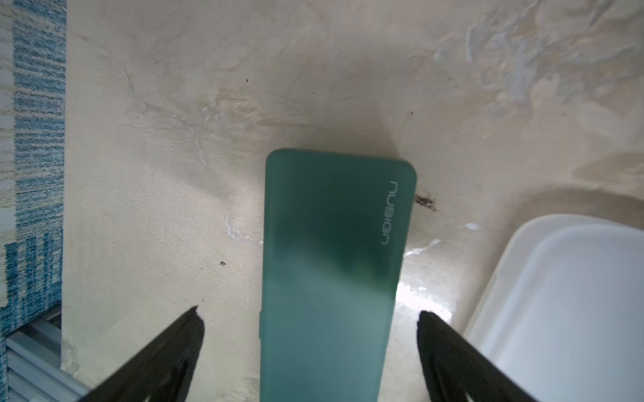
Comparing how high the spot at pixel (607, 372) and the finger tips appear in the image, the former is lower.
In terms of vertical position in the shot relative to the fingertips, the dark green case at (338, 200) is further up.
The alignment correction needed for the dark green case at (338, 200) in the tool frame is 1.2 cm to the right and 4.2 cm up.
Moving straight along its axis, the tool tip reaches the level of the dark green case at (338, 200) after 2.5 cm.
